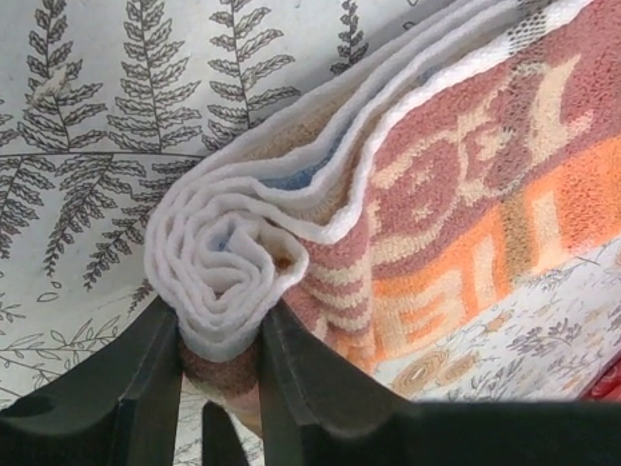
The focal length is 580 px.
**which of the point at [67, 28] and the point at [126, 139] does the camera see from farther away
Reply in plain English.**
the point at [126, 139]

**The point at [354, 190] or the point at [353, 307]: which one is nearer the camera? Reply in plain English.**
The point at [354, 190] is nearer.

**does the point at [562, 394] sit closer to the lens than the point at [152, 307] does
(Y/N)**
N.

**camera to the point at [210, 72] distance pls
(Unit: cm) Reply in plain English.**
Approximately 12.3 centimetres.

